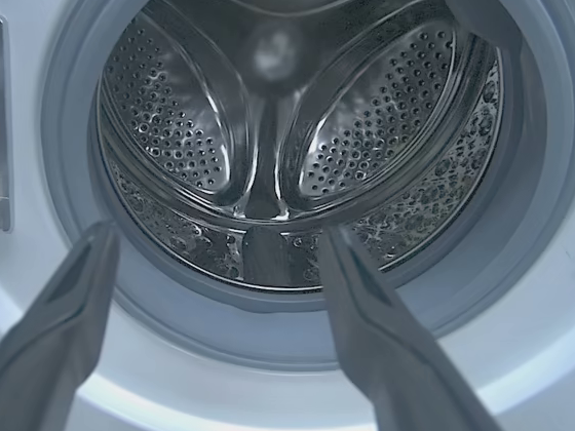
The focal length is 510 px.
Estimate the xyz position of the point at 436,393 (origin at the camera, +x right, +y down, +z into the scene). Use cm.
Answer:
(1.9, 2.3, 6.8)

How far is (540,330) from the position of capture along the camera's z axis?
394 mm

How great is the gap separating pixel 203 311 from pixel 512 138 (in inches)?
10.23

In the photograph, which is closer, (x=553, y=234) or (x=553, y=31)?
(x=553, y=31)

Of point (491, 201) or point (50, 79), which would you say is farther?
point (491, 201)

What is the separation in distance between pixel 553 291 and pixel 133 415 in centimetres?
33.1

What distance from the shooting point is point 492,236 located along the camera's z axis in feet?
1.205

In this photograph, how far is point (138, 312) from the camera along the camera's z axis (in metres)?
0.373

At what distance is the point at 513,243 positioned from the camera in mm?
349

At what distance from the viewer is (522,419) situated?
416mm

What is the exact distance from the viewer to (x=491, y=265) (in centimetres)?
36.0

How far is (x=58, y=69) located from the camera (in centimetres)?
27.2

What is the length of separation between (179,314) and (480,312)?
22.2 centimetres

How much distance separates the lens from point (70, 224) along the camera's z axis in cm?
32.8

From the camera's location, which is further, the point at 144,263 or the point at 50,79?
the point at 144,263

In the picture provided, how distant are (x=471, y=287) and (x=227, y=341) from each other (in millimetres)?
185

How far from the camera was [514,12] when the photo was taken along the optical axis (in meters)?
0.266

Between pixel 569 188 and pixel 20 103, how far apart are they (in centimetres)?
33.6

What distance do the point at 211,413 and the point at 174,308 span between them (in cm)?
10.5

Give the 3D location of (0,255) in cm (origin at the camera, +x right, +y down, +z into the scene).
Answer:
(-20.1, 2.9, 34.2)

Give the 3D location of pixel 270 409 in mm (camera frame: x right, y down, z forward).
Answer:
(-14, 164, 437)
